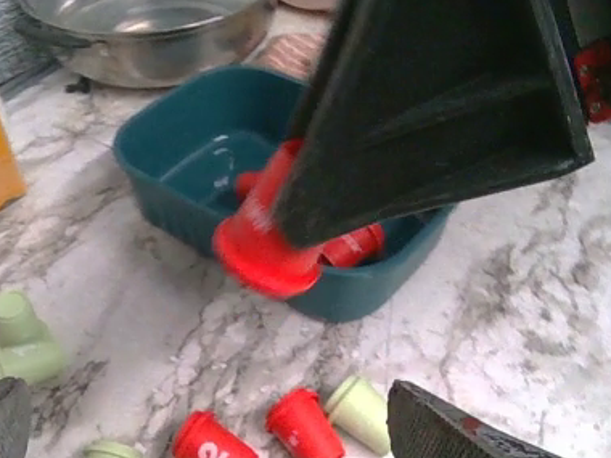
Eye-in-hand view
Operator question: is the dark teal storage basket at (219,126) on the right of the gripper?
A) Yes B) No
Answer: A) Yes
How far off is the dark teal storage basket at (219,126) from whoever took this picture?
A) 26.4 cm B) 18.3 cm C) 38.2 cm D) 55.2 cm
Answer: D) 55.2 cm
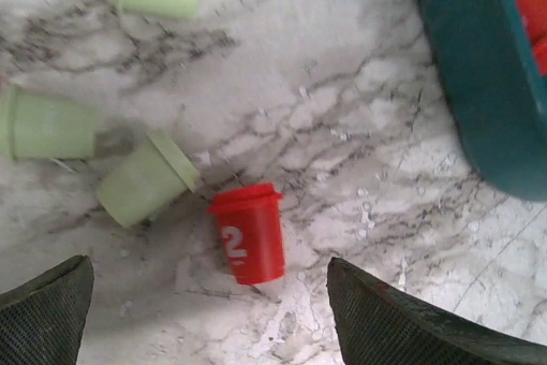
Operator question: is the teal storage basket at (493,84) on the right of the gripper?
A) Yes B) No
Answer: A) Yes
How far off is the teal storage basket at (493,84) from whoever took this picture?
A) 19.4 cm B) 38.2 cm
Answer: A) 19.4 cm
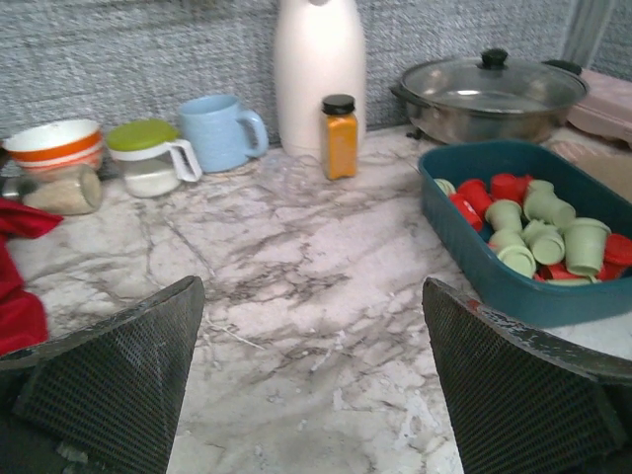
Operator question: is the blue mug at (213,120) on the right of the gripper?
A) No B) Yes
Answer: A) No
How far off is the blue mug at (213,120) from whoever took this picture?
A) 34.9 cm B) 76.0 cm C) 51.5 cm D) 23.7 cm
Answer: C) 51.5 cm
